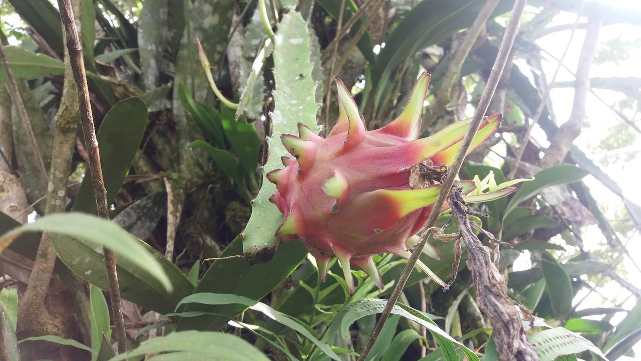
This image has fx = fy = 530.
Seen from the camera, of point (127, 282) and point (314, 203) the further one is point (127, 282).
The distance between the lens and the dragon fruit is 28.5 centimeters.
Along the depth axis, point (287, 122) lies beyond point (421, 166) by 9.0 centimeters.
